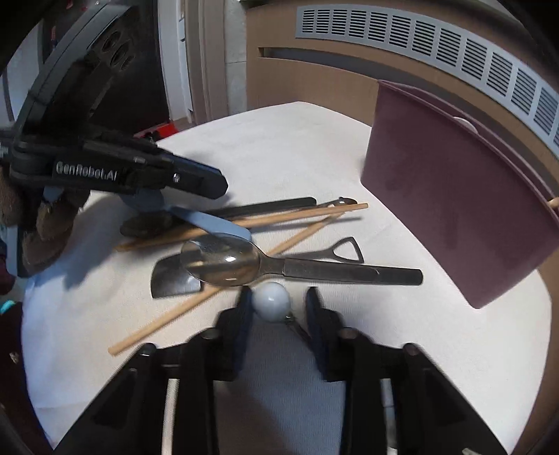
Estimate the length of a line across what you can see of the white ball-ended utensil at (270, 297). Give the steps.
Physical size ≈ 2.2 cm
Endpoints: (269, 282), (274, 322)
Size in pixels = √((274 - 269)² + (322 - 282)²) = 40 px
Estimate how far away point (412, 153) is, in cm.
13.1
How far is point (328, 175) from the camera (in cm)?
20.7
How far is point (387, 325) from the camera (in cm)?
11.4
